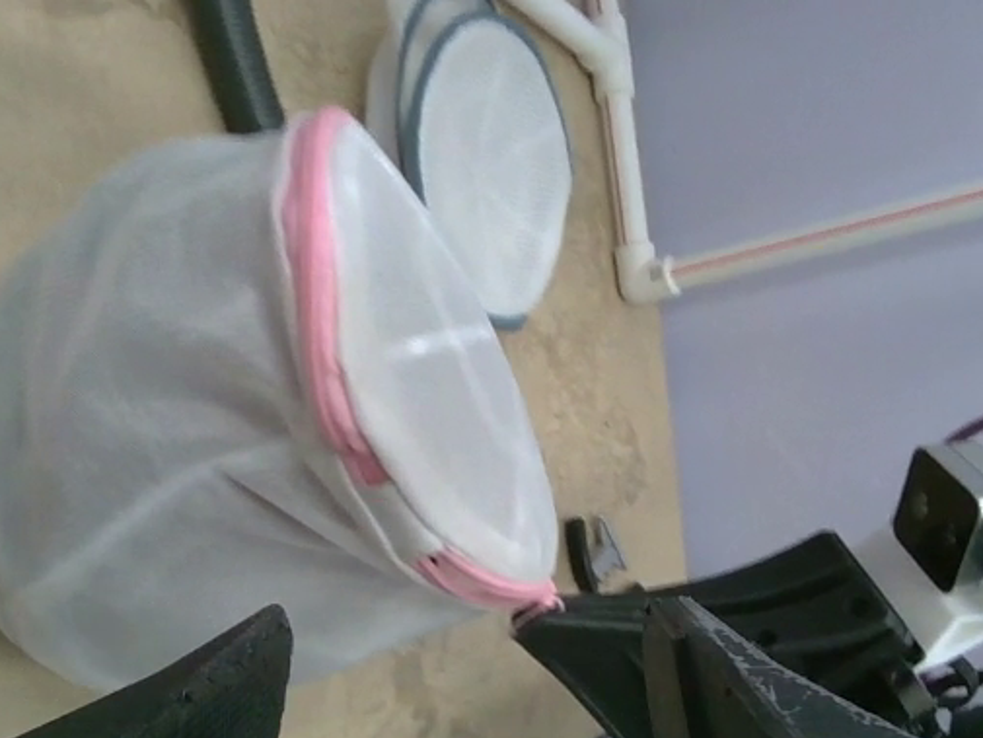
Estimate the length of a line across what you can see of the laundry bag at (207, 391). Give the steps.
Real size ~ 15.8 cm
Edges: (134, 161), (300, 683)
Size in pixels = sqrt((300 - 134)**2 + (683 - 161)**2) = 548 px
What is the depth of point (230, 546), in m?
0.227
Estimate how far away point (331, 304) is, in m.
0.196
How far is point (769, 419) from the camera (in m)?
0.770
